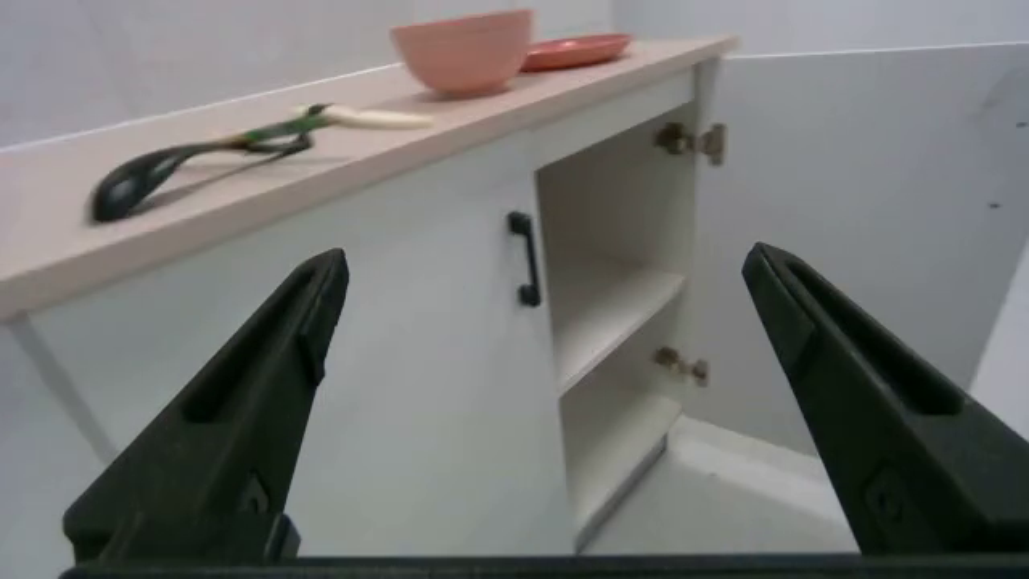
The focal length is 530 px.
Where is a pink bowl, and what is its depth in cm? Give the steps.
Location: (462, 53)
Opposite edges: (407, 66), (528, 47)
Size in pixels = √((528 - 407)² + (66 - 47)²) = 122 px
True size ≈ 12.4 cm
Depth = focal length · true size / size in pixels = 530 · 12.4 / 122 = 53.9 cm
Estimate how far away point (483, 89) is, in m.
0.538
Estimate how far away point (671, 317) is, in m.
0.946
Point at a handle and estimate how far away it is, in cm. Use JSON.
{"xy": [520, 222], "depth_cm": 51.6}
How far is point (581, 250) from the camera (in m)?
1.018
